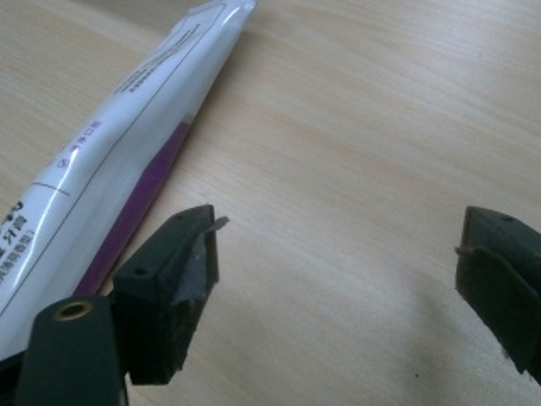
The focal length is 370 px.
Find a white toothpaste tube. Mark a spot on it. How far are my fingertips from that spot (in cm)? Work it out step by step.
Where the fingertips would meet: at (332, 224), depth ≈ 11.2 cm
White toothpaste tube: at (44, 261), depth ≈ 10.1 cm
Forward = object depth - fingertip depth = 10.1 - 11.2 = -1.1 cm
Right of the fingertips ≈ -8.1 cm
Down from the fingertips ≈ 1.0 cm
Total distance = √(forward² + right² + down²) = √((-1.1)² + (-8.1)² + 1.0²) = 8.2 cm
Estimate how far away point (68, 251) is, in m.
0.106
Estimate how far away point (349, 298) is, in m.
0.124
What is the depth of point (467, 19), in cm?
18.8
